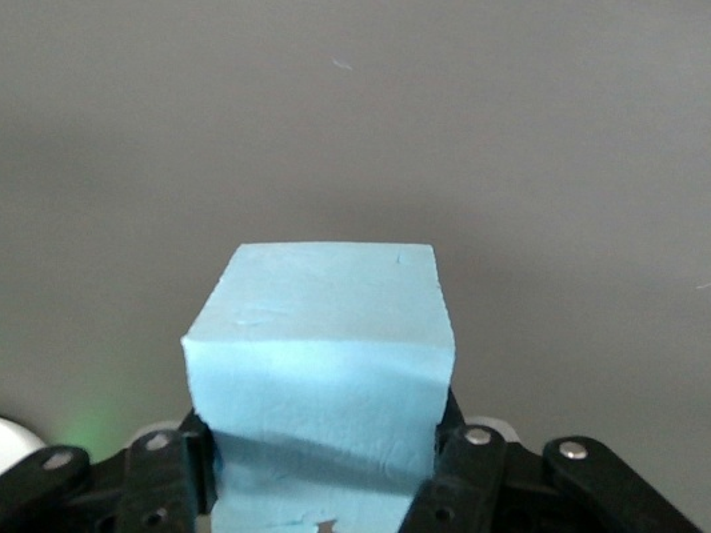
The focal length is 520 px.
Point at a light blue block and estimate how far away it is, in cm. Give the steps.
Position in the image: (318, 345)
Endpoints: (190, 387), (447, 387)
Apparent size = 447 - 190 = 257 px
Physical size: about 5.9 cm
Depth = focal length * physical size / apparent size = 520 * 5.9 / 257 = 11.9 cm
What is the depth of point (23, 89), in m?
0.44
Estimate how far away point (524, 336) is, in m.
0.54
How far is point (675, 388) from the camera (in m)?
0.56
